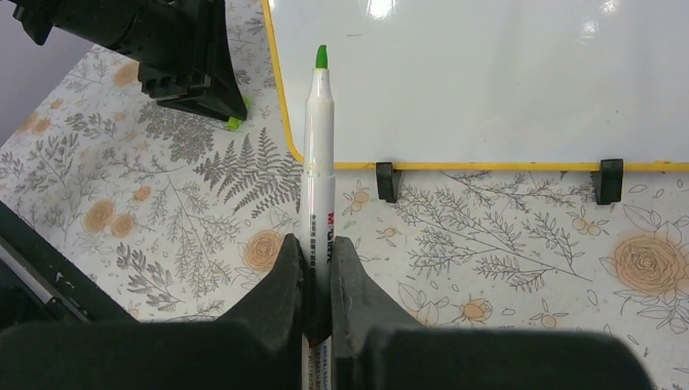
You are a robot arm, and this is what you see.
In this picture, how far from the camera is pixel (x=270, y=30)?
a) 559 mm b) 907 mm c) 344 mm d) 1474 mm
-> c
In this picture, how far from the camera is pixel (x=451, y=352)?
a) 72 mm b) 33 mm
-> b
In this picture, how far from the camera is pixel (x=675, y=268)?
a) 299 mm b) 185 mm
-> a
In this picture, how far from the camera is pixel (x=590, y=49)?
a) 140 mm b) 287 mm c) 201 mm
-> b
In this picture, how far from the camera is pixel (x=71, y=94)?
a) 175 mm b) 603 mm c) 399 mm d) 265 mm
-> b
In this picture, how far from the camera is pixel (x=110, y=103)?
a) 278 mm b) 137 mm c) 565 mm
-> c
